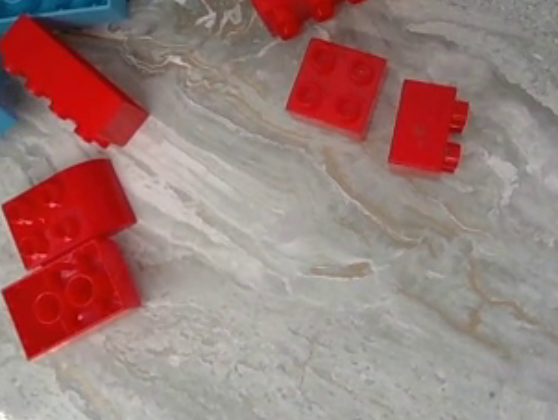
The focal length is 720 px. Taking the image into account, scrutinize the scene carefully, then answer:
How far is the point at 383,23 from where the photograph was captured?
300 millimetres

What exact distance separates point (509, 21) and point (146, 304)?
189mm

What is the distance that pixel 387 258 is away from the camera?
0.294 meters

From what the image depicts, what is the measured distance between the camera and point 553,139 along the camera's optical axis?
28.6 centimetres

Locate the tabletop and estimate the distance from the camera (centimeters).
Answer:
(547, 241), 28.4 centimeters

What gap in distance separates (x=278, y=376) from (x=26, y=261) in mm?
114

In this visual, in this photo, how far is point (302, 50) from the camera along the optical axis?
1.002 ft

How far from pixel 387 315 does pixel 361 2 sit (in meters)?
0.129

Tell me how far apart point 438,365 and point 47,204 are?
0.169 metres

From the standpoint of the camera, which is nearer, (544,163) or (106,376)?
(544,163)

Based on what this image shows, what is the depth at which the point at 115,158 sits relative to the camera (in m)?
0.317

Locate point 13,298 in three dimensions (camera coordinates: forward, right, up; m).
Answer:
(0.297, -0.110, -0.037)

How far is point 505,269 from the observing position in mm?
286

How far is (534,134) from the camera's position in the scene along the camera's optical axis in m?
0.287

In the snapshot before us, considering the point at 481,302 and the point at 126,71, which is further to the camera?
the point at 126,71

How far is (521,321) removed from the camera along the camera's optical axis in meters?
0.284

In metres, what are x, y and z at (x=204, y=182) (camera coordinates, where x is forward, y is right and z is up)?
(0.309, -0.032, 0.012)
